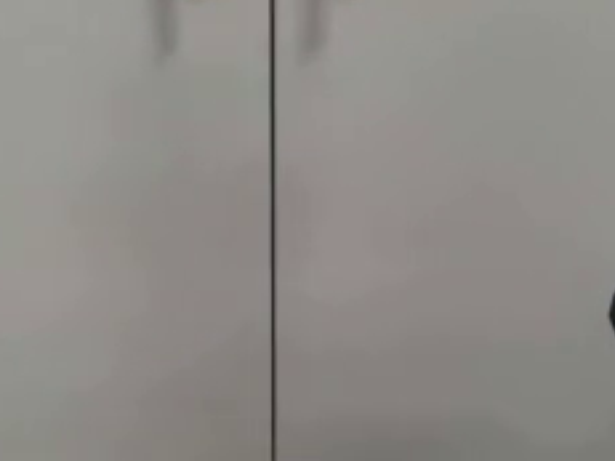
Comparing how far pixel (424, 278) and pixel (3, 9) are from the camera, the farther is pixel (424, 278).
Between pixel (150, 425) and pixel (600, 134), the one more in the foreground is pixel (600, 134).
Of pixel (472, 27) and pixel (512, 379), the one nearer the lens is pixel (472, 27).
The depth of pixel (536, 123) is 0.540 m.
Pixel (536, 123) and pixel (3, 9) are 0.311 m apart.
A string stretched from pixel (150, 425) to pixel (512, 379) would measure 0.286 m.
The distance of pixel (472, 27) from pixel (424, 278) is about 0.178 m.
